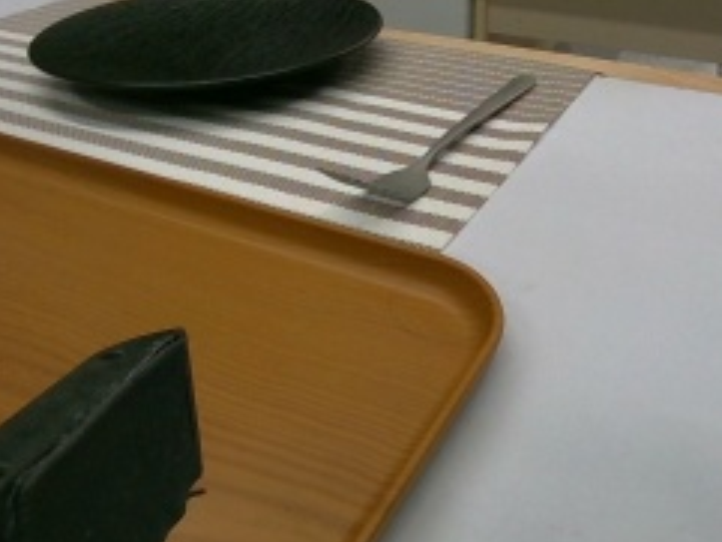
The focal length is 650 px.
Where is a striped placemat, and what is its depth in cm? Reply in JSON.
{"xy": [355, 118], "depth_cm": 34.6}
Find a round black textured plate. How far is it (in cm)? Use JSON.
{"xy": [214, 37], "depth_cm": 42.4}
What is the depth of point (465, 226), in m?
0.260
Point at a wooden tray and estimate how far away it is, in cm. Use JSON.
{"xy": [1, 253], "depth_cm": 24.1}
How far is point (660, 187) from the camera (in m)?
0.285
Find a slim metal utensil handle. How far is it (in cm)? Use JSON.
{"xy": [522, 82], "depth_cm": 37.8}
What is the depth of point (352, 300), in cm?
21.8
